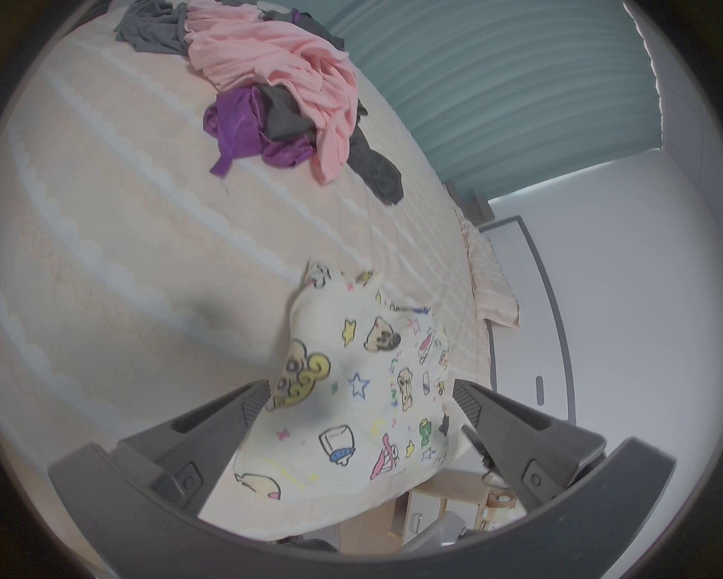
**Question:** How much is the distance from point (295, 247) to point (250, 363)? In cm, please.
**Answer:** It's about 11.1 cm.

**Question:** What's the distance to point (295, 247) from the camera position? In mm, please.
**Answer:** Point (295, 247) sits about 183 mm away.

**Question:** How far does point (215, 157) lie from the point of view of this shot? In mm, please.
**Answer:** Estimated at 132 mm.

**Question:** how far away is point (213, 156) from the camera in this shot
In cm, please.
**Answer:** Close to 13.0 cm.

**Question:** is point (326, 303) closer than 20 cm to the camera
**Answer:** Yep

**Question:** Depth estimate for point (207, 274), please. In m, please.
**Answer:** Roughly 0.118 m.

